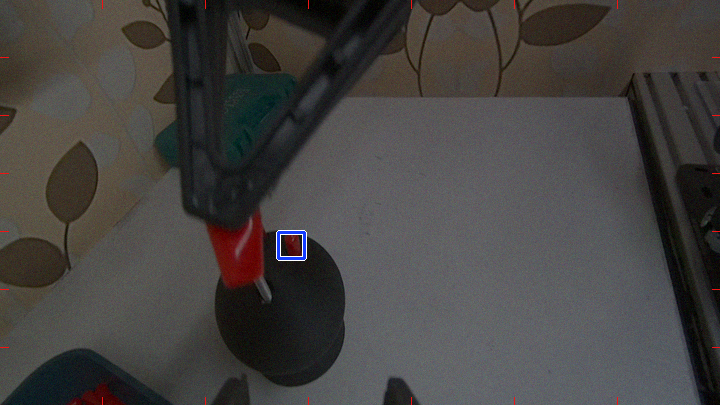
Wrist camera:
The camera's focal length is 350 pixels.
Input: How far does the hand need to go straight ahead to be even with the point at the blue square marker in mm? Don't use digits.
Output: one hundred seventy-two millimetres
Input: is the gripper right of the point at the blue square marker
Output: yep
